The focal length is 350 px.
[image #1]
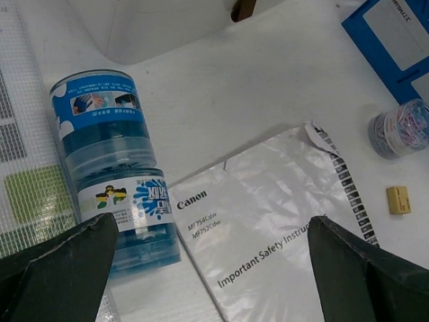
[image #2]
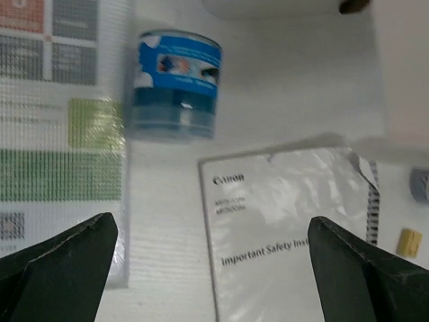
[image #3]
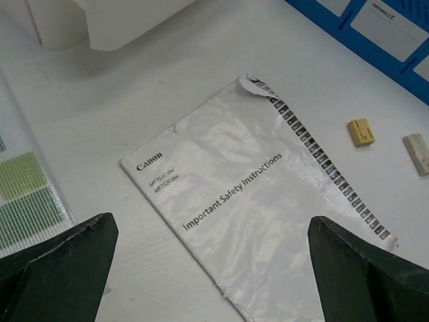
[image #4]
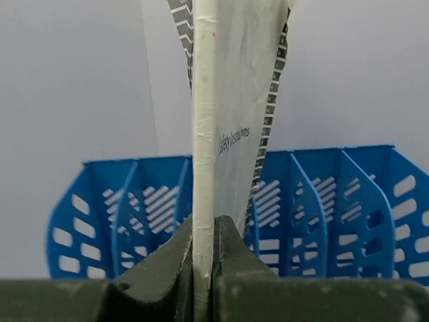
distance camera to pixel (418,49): 0.408 metres
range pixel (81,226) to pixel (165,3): 0.370 metres
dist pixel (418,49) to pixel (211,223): 0.419 metres
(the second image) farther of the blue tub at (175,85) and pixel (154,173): pixel (154,173)
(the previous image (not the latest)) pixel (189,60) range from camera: 0.439 metres
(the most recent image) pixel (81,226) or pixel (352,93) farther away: pixel (352,93)
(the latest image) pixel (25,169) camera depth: 0.456 metres
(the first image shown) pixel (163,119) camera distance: 0.335 metres
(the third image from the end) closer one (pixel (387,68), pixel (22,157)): pixel (387,68)
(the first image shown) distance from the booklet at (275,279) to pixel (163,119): 0.183 metres
